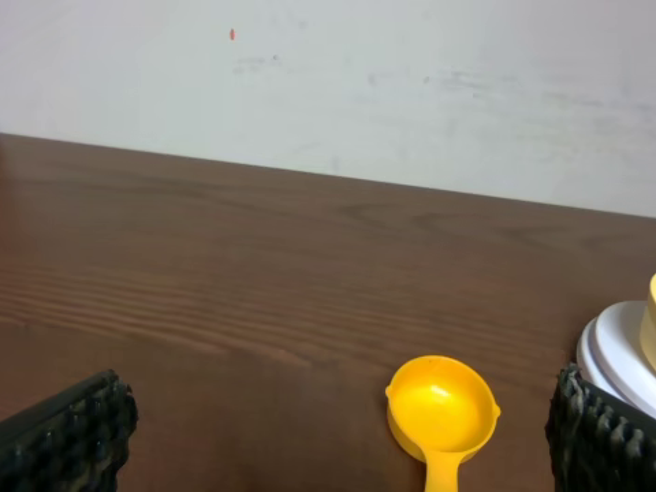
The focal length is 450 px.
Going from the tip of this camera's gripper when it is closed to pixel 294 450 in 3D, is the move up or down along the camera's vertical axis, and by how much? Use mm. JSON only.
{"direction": "down", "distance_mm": 87}

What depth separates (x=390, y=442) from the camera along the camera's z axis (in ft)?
0.891

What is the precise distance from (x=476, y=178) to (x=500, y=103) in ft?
0.333

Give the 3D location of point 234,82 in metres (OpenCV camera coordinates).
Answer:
(-0.118, -0.208, 0.569)

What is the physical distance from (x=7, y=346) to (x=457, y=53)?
1.708ft

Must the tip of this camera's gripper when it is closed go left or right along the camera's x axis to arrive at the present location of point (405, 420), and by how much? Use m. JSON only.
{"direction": "right", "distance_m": 0.046}

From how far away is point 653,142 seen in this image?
54.1 centimetres

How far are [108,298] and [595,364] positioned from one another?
1.231 ft

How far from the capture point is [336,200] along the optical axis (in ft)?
1.816

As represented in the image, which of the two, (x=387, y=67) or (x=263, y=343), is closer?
(x=263, y=343)

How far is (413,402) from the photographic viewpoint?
0.290m

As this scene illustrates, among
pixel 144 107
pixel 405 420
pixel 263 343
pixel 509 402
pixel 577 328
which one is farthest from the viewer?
pixel 144 107

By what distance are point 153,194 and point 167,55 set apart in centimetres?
18.2

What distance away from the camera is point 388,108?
561mm

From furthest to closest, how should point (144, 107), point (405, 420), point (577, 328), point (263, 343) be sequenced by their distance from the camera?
point (144, 107) → point (577, 328) → point (263, 343) → point (405, 420)

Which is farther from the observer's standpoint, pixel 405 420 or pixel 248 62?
pixel 248 62

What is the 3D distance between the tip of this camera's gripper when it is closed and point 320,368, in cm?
23.0

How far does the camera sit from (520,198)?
0.600 metres

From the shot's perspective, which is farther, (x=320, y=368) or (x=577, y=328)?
(x=577, y=328)

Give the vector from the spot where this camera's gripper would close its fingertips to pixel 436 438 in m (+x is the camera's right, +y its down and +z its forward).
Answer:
(0.065, 0.085, 0.176)

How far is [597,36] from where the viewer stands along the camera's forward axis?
49.0 centimetres

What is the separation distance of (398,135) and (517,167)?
164 mm

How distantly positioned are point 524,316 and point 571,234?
0.201m

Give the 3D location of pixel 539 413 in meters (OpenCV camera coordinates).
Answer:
(0.145, 0.115, 0.296)

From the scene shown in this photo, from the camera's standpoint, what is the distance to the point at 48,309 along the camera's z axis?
351mm

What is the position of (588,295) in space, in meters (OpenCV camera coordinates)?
(0.251, 0.048, 0.416)

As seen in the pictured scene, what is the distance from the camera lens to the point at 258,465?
254 millimetres
